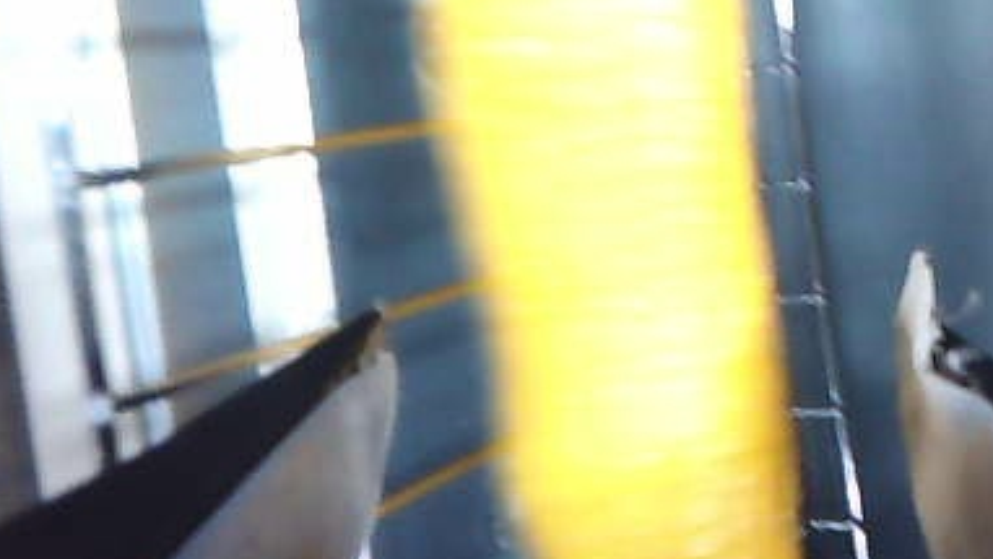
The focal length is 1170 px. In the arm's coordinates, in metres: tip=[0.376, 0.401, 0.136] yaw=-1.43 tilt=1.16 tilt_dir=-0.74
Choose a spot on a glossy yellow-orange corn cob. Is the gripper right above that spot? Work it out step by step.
Glossy yellow-orange corn cob: pixel (596, 201)
Going straight down, the gripper lands at: (654, 342)
Error right in the image ≈ -0.001 m
Error up in the image ≈ 0.016 m
Image right, in the arm's axes = (cos(yaw), sin(yaw)) = (cos(-1.43), sin(-1.43)) = (0.140, -0.990)
Image up, in the arm's axes = (-sin(yaw), cos(yaw)) = (0.990, 0.140)
Move = error right × image right + error up × image up = -0.001 × (0.140, -0.990) + 0.016 × (0.990, 0.140) = (0.016, 0.003) m
New position = tip + move = (0.376, 0.401) + (0.016, 0.003) = (0.392, 0.404) m
Distance to move = √(0.016² + 0.003²) = 0.016 m
Lined up (within 0.02 m)? 0.016 < 0.02, so yes
